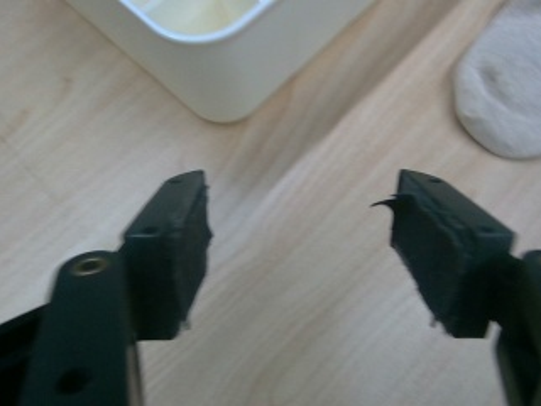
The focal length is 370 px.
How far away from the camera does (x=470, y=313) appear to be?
0.078m

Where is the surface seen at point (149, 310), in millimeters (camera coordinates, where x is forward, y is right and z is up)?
(80, -26, -23)

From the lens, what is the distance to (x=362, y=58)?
0.232 metres

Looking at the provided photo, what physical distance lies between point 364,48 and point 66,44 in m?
0.197

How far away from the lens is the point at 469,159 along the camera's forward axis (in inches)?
8.12

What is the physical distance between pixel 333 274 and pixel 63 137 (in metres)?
0.179

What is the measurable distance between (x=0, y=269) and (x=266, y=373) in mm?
153

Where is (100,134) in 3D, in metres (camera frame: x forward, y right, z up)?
(0.223, -0.103, 0.041)

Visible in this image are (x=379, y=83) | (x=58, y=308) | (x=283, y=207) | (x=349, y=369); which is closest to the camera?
(x=58, y=308)

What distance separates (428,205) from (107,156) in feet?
0.620

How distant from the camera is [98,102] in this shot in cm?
23.0

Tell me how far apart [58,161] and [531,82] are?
29.0cm

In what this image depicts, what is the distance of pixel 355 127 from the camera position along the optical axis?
21.6 cm

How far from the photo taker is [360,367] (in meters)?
0.175

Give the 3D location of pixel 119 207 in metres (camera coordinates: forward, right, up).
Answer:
(0.207, -0.085, -0.002)

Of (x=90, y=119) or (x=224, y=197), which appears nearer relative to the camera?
(x=224, y=197)

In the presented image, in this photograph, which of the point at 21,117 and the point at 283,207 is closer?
the point at 283,207

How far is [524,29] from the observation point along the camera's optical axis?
0.234 metres

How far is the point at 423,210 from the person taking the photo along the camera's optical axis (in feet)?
0.290

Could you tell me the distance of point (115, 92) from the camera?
232 mm

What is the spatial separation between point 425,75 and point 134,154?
184mm

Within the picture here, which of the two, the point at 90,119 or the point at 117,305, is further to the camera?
the point at 90,119

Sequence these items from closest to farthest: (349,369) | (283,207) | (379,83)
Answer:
(349,369) < (283,207) < (379,83)
